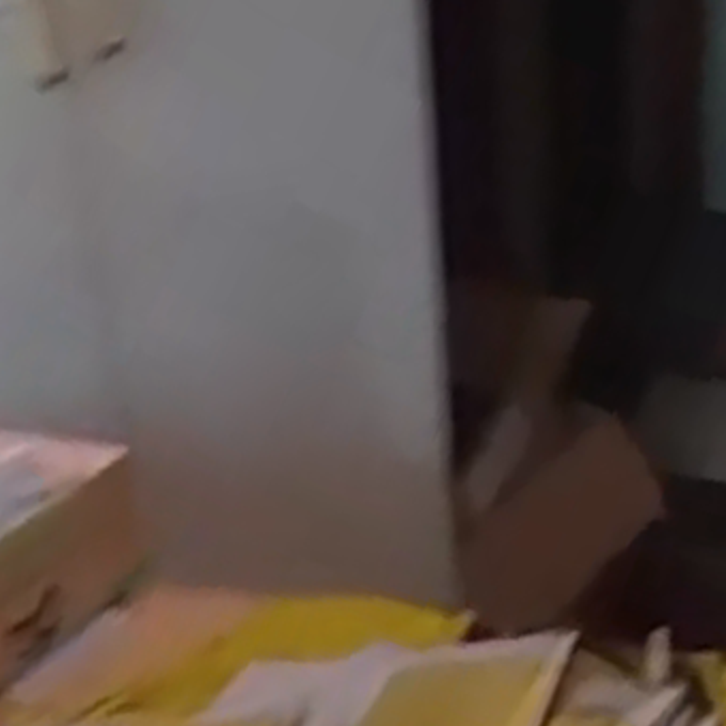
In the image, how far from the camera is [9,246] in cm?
128.3

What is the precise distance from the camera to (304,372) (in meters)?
1.67

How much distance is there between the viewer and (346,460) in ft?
5.83

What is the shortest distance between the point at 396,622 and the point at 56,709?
168mm

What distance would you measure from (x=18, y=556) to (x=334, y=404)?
0.96m

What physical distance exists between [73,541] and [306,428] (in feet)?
3.02

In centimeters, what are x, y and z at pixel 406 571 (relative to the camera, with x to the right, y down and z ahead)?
(5.0, 24.0, 190.2)

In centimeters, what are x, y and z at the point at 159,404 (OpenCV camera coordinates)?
(-19.7, 4.1, 161.5)

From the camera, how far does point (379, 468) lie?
5.892ft

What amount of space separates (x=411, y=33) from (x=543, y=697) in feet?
2.53

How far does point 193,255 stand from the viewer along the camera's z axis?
1499mm

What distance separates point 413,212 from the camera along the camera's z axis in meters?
1.54

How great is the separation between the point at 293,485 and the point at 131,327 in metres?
0.32

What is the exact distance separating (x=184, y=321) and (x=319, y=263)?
0.14 metres

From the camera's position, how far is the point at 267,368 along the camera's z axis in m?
1.65

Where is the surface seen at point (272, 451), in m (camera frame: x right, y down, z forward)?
(-0.095, 0.093, 1.734)

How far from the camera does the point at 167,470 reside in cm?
170.3

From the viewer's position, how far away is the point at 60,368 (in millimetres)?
1498
